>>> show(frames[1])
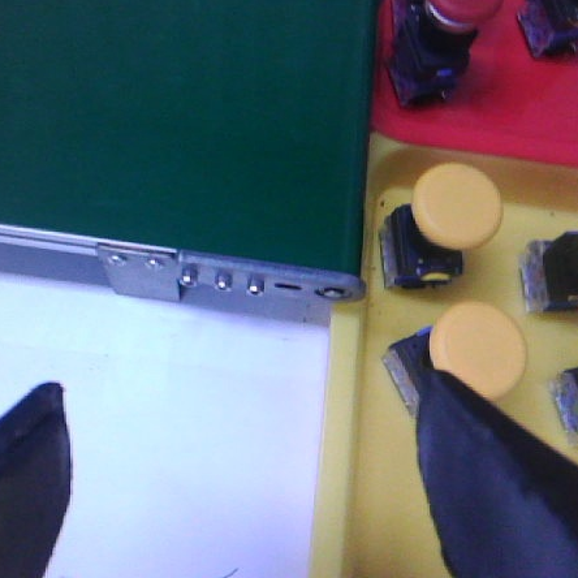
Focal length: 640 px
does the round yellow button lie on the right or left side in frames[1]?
right
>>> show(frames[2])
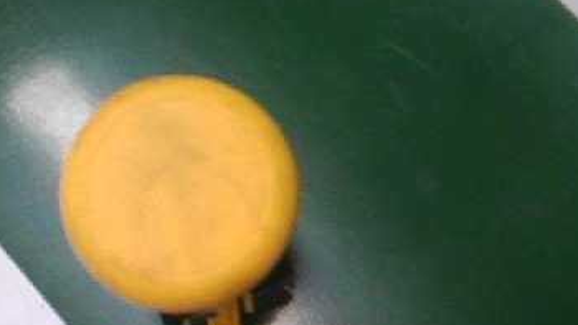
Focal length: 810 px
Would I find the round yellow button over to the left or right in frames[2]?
left
